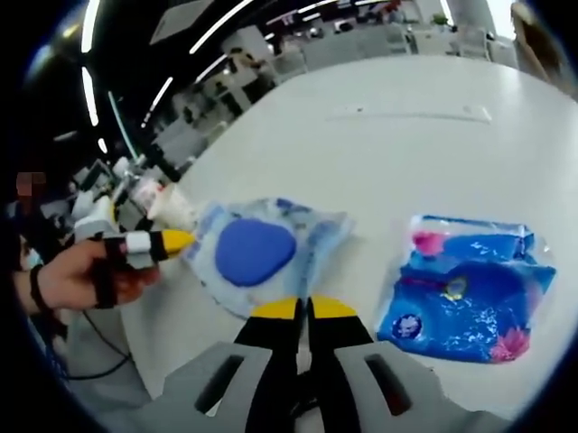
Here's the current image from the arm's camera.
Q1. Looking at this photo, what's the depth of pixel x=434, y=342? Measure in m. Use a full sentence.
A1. The camera is separated from pixel x=434, y=342 by 0.074m.

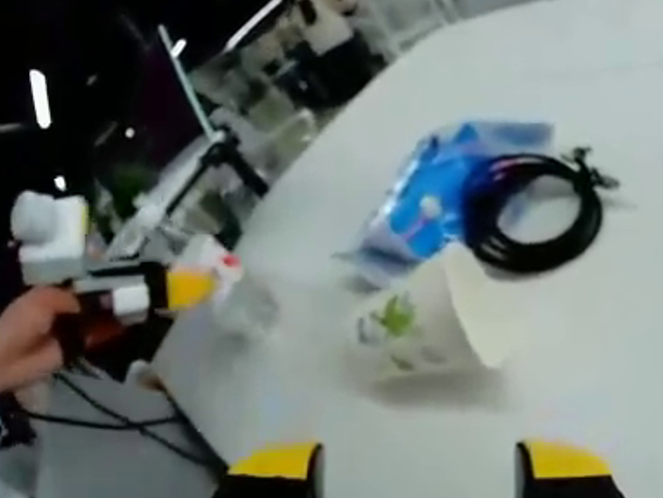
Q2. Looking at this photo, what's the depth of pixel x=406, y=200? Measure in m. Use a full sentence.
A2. The camera is separated from pixel x=406, y=200 by 0.297m.

